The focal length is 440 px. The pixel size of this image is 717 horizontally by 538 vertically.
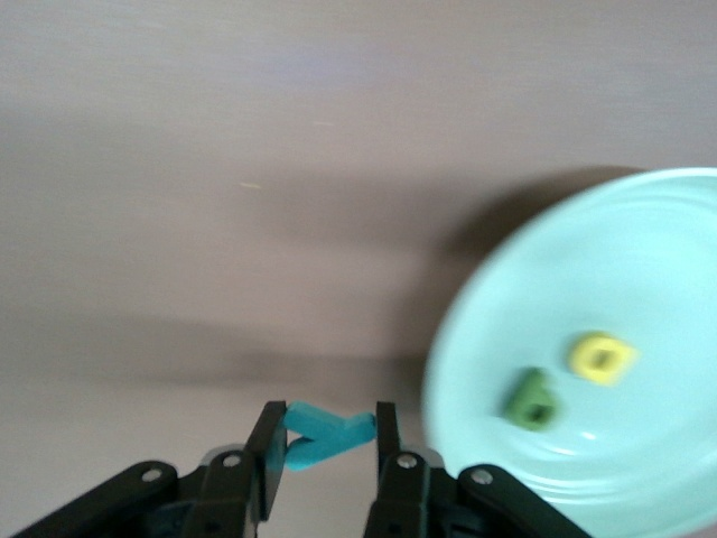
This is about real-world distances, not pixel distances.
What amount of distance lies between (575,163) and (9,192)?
0.783 ft

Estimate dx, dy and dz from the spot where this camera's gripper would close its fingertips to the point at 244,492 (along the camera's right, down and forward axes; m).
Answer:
(-0.017, -0.006, -0.060)

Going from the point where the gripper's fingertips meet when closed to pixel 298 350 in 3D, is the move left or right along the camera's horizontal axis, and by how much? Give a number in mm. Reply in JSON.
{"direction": "left", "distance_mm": 19}

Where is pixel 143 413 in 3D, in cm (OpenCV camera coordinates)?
(-10.9, 7.1, 21.6)

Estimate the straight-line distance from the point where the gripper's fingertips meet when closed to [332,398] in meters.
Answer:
0.055

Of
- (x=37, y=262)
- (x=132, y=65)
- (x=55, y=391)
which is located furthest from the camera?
(x=55, y=391)

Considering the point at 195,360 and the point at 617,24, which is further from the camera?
the point at 195,360

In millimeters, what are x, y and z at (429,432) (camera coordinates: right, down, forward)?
(36, 86, 229)

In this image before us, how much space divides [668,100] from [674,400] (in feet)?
0.499

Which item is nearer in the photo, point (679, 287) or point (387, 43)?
point (387, 43)

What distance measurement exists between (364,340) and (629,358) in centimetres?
12.9

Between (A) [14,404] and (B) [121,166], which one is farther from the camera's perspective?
(A) [14,404]

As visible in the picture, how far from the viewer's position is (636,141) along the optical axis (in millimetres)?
185

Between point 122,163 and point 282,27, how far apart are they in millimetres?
84

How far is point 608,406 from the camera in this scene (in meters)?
0.226

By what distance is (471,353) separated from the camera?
0.205 meters

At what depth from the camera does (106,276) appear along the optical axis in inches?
7.53

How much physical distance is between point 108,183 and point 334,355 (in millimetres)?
125

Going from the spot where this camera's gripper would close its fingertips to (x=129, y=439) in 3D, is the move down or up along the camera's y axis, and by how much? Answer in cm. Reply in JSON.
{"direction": "down", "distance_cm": 2.7}

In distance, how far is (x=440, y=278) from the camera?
7.89 inches

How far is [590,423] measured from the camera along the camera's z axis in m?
0.228

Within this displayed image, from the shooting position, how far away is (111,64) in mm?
164

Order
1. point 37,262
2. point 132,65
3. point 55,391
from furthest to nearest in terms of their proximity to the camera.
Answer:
point 55,391 > point 37,262 > point 132,65

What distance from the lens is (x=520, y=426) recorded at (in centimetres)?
22.1

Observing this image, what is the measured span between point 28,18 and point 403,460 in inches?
7.88

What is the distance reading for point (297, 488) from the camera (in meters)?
0.237

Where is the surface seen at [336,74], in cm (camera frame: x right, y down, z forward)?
(-1.0, -7.7, 17.0)
